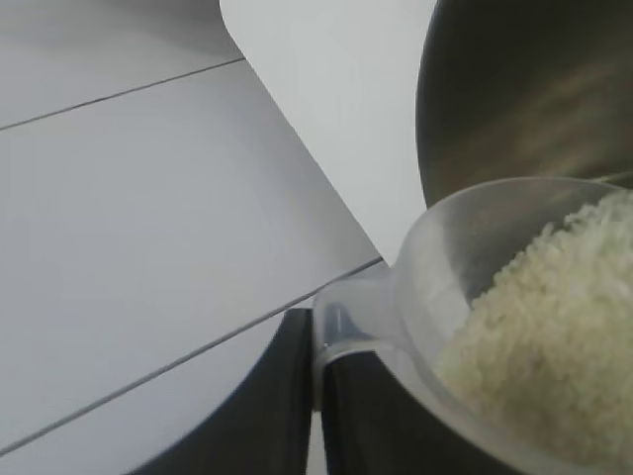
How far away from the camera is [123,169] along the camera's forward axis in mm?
594

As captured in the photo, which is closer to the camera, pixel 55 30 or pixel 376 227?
pixel 376 227

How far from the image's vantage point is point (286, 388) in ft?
0.275

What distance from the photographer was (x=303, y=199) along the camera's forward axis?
608mm

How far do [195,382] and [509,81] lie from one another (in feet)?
1.382

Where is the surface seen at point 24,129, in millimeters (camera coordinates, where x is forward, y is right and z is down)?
(599, -347, -110)

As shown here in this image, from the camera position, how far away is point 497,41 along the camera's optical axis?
17.8 centimetres

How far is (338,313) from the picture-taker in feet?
0.384

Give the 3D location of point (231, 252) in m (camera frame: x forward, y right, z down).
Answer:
(0.562, -0.100, 0.031)

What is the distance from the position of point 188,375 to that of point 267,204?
207 mm

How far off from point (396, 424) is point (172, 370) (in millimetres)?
473

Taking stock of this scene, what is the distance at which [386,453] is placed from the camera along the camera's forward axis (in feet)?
0.213

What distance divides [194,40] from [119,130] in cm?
17.0

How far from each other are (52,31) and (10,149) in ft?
0.584

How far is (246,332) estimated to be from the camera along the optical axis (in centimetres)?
52.3

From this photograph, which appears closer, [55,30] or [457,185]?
[457,185]

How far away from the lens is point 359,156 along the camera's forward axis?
1.455 feet

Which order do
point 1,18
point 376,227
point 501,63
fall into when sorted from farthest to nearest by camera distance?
point 1,18 > point 376,227 > point 501,63

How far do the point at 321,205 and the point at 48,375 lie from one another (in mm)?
329

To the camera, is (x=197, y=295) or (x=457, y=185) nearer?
(x=457, y=185)

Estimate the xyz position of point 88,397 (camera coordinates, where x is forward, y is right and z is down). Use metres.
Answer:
(0.481, -0.219, 0.162)

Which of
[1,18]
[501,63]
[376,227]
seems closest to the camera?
[501,63]

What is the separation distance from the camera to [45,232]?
54.9cm
